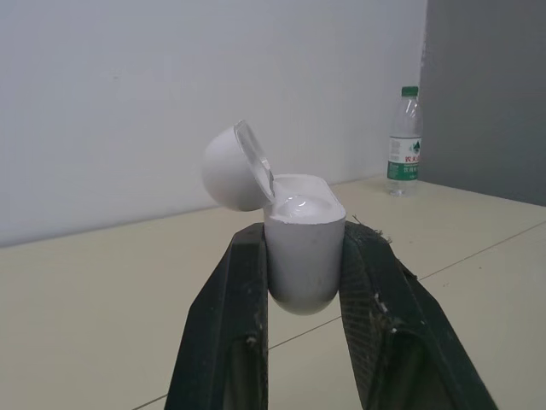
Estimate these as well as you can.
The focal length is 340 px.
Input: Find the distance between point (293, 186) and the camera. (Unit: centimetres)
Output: around 9.0cm
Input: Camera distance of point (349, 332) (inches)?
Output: around 3.1in
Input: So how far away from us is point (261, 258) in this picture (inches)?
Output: around 3.0in
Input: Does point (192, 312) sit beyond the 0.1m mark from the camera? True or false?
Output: false
